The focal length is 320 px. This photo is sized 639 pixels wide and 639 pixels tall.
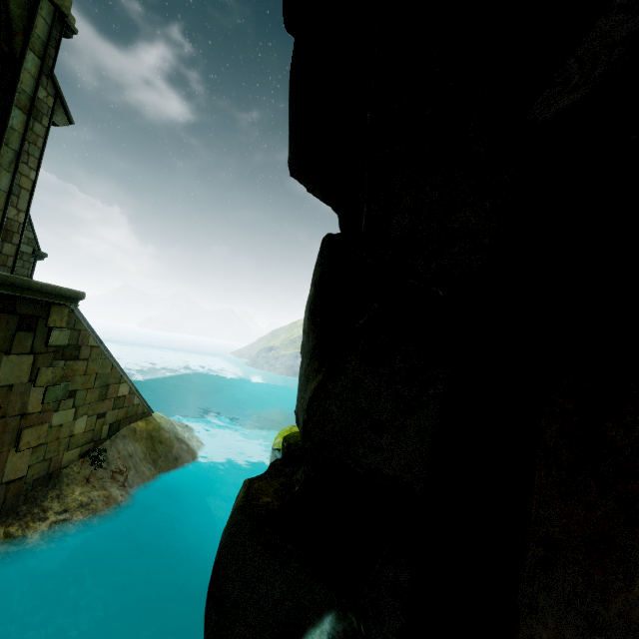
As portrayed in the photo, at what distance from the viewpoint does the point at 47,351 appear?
6875mm

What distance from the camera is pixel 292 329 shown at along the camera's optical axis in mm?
77375

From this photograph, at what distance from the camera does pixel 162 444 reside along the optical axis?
419 inches

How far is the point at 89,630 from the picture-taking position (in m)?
5.21

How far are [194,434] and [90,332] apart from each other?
7383mm

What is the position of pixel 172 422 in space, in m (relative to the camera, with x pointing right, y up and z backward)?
(-5.44, -3.82, -11.80)

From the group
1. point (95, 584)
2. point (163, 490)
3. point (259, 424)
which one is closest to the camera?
point (95, 584)

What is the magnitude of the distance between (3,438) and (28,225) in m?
9.81

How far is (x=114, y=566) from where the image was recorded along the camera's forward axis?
256 inches

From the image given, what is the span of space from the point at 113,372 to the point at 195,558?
5268 millimetres

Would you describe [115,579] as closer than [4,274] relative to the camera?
No

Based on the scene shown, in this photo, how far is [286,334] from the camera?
7606 centimetres

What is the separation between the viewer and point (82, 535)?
6.92m

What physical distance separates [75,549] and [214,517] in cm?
329

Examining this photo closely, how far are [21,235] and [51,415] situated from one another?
184 inches

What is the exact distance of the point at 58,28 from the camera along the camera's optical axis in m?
8.28

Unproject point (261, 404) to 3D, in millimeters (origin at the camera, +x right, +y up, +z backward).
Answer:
(-7667, -11205, -41938)

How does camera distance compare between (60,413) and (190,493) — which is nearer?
(60,413)

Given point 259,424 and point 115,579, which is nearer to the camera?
point 115,579

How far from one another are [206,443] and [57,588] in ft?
25.8

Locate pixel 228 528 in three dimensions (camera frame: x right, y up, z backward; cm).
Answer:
(-70, -159, -243)

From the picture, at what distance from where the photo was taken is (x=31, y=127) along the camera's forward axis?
7992 millimetres

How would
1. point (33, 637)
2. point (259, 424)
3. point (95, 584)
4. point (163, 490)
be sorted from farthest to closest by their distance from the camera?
point (259, 424), point (163, 490), point (95, 584), point (33, 637)
